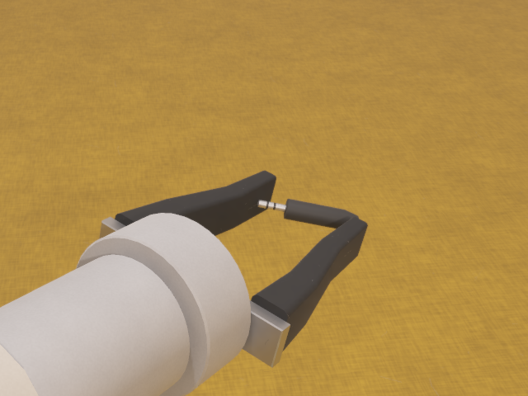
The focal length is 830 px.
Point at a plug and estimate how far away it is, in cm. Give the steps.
Location: (310, 213)
Opposite edges: (257, 203), (347, 220)
Size in the image = sqrt((347 - 257)^2 + (220 - 203)^2) = 92 px
Actual size ≈ 4.4 cm
Depth = focal length * actual size / size in the image = 830 * 4.4 / 92 = 39.7 cm
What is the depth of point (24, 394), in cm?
22.5
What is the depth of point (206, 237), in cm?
30.2
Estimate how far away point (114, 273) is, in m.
0.279
